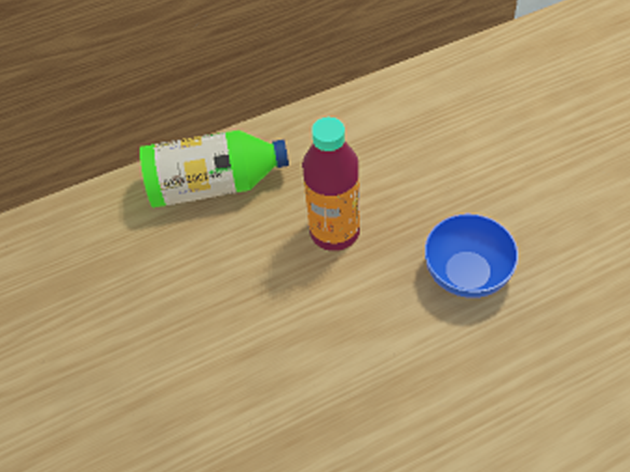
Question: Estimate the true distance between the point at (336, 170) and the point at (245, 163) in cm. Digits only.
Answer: 13.8

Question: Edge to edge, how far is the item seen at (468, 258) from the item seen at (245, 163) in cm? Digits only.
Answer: 17.6

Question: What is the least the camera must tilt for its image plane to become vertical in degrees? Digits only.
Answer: 56

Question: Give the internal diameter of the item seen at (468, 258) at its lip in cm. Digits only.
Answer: 8.9

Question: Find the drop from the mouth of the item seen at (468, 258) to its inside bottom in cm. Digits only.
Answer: 3.5

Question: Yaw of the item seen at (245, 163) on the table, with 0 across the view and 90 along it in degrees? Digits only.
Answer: 11

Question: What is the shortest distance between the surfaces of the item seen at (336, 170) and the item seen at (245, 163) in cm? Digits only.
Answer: 5.5

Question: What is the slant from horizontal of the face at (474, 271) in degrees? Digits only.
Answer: 0

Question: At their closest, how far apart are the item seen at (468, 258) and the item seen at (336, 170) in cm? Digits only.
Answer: 7.5

